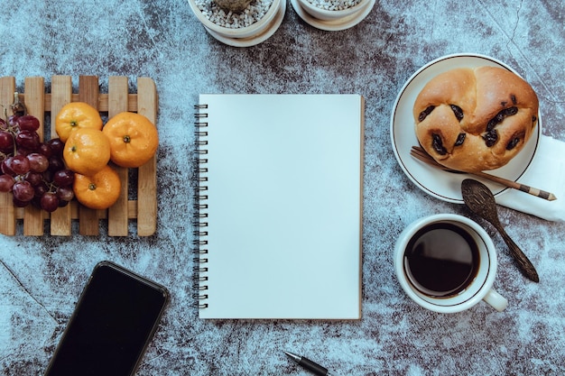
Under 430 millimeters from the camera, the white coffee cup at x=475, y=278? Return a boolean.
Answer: false
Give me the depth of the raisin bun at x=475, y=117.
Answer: 62.4 centimeters.
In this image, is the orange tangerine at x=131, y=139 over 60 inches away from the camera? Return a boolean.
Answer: false
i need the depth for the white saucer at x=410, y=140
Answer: 67.6 centimeters from the camera.
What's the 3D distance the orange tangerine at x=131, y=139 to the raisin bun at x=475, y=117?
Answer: Just about 30.2 centimeters.
